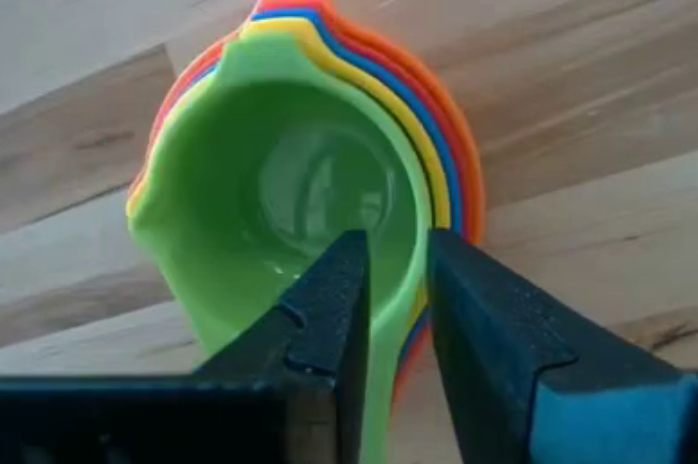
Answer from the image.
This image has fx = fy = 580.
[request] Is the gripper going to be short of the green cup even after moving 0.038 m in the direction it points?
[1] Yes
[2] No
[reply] [1]
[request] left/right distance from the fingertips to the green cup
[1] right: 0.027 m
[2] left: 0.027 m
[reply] [2]
